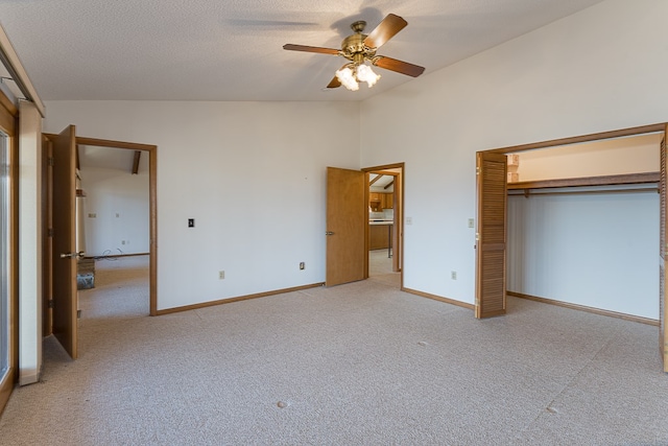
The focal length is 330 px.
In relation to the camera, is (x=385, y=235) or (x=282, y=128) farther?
(x=385, y=235)

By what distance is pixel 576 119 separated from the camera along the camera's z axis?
316 cm

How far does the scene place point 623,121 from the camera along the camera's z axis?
2.87 m

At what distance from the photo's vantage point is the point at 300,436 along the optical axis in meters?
1.80

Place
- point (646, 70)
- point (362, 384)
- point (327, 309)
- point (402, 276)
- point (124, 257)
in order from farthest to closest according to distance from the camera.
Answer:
1. point (124, 257)
2. point (402, 276)
3. point (327, 309)
4. point (646, 70)
5. point (362, 384)

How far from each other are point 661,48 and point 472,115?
1.68m

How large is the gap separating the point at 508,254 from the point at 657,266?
1.58 metres

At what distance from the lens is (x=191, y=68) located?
309 centimetres

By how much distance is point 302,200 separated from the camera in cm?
504

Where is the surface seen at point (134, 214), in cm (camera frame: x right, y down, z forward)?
(-570, -24, 941)

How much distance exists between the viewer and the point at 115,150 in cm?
789

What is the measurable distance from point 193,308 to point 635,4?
5357mm

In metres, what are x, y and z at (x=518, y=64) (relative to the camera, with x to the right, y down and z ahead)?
(2.00, -1.72, 3.58)

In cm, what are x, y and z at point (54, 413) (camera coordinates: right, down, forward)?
(-169, 115, 200)

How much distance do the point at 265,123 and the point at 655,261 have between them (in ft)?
16.1

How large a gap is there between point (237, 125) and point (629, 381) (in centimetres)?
465

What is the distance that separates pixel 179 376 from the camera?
8.04 feet

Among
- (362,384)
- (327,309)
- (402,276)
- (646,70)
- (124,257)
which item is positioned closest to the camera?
(362,384)

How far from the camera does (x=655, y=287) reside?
3559mm

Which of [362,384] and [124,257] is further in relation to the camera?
[124,257]

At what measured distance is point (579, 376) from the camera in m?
2.45

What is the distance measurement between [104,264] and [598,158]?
30.9 ft

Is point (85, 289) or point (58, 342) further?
point (85, 289)
